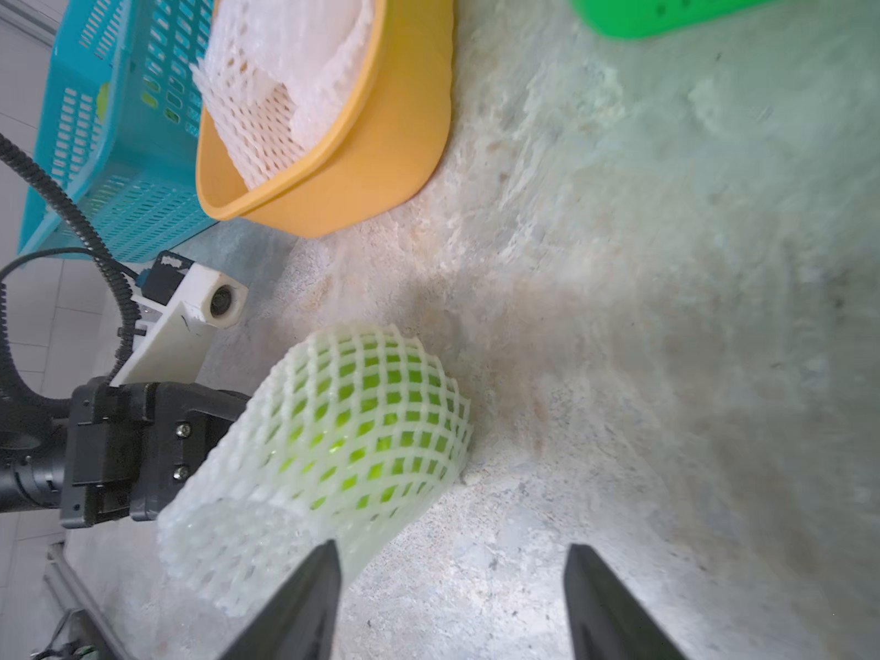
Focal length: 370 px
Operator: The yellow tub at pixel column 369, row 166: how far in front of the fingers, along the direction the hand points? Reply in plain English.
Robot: Around 13 cm to go.
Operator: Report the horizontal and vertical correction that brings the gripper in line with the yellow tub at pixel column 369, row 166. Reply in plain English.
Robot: 4 cm left and 8 cm up, then it's aligned.
